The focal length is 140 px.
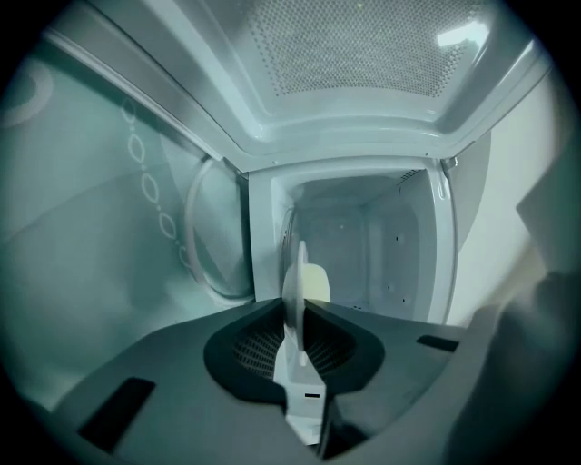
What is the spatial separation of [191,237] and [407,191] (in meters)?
0.26

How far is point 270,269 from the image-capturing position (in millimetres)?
149

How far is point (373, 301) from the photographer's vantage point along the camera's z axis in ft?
0.99

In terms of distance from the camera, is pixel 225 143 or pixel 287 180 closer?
pixel 225 143

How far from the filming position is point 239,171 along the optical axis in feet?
0.45

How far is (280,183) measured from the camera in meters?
0.16

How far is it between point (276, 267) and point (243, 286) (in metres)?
0.05

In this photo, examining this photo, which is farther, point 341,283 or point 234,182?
point 341,283

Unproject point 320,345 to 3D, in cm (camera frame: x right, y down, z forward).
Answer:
(1.8, 6.8, 6.8)

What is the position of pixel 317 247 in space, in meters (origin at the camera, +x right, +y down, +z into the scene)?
(0.077, 0.042, 0.377)

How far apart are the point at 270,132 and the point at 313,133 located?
0.03m

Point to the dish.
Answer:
(296,282)

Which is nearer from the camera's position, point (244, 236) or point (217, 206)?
point (217, 206)

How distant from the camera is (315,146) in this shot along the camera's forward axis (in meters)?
0.11

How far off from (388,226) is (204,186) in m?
0.30

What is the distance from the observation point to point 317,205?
0.37 m

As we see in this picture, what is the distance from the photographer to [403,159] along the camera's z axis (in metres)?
0.11

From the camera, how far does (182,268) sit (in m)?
0.08
